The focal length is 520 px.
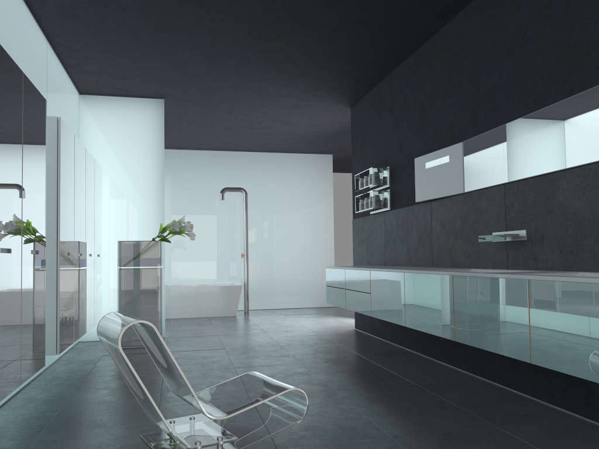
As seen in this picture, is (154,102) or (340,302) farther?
(154,102)

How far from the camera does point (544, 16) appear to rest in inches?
166

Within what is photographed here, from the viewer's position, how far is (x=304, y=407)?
11.7 feet

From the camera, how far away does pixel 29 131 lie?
3.84 m

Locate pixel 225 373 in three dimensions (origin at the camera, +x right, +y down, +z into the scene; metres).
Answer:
(-0.79, 1.47, 5.51)

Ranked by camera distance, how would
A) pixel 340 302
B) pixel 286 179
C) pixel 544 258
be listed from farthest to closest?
1. pixel 286 179
2. pixel 340 302
3. pixel 544 258

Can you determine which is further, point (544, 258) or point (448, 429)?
point (544, 258)

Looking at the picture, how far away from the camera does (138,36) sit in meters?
5.96

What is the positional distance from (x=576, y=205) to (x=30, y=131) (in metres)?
4.11

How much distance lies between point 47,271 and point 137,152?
3724 mm

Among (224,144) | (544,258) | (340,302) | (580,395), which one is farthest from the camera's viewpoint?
(224,144)

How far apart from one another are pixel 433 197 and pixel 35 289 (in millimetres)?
4108

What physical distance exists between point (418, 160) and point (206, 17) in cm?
288

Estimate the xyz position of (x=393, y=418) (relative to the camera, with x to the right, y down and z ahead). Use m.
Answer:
(0.71, 1.37, 3.90)

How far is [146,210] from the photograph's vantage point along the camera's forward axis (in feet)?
26.6

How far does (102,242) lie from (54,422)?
14.3 feet

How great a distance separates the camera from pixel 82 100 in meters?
7.96

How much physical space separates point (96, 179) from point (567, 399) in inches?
238

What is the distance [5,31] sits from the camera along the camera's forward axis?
4.55m

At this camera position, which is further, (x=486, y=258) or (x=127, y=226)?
(x=127, y=226)

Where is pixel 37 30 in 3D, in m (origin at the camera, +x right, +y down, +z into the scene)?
(-2.83, -2.22, 5.61)

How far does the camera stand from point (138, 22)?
561 centimetres

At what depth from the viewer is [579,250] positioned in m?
3.84
